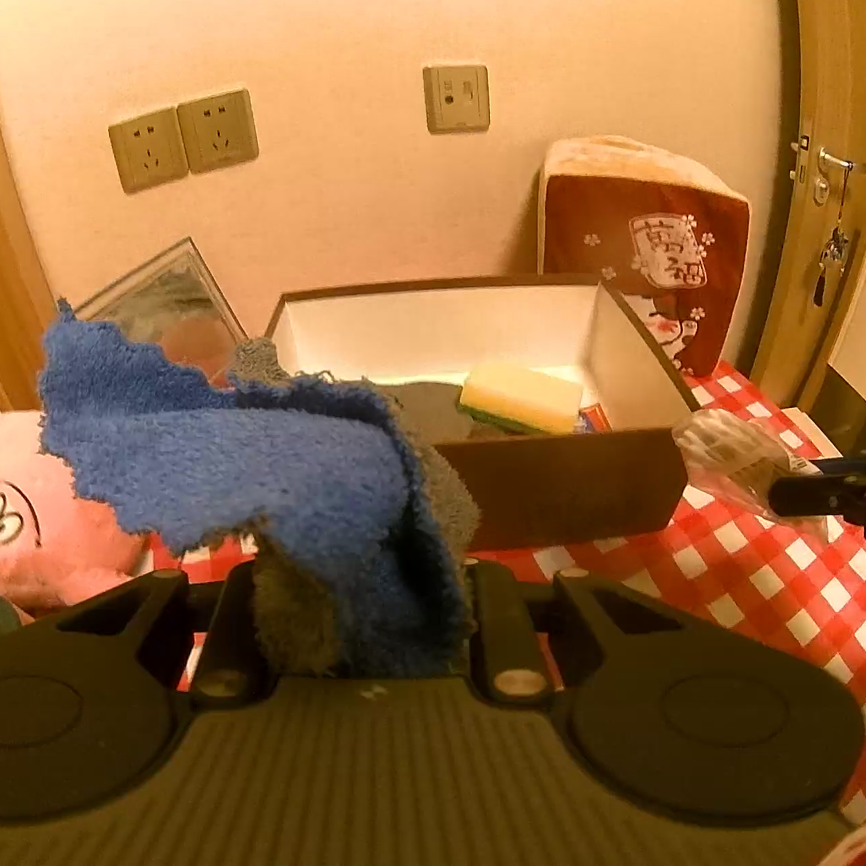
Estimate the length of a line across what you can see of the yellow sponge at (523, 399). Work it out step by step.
True size: about 11.0 cm
Edges: (464, 382), (577, 416)
Size in pixels = sqrt((577 - 464)^2 + (416 - 382)^2) = 118 px
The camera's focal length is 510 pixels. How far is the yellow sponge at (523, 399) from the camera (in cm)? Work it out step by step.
Depth = focal length * true size / size in pixels = 510 * 11.0 / 118 = 47.5 cm
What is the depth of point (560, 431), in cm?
43.8
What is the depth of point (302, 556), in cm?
6.2
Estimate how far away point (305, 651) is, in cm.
6.7
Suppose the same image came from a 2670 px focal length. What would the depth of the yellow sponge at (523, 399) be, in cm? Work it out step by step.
Depth = focal length * true size / size in pixels = 2670 * 11.0 / 118 = 248.9 cm
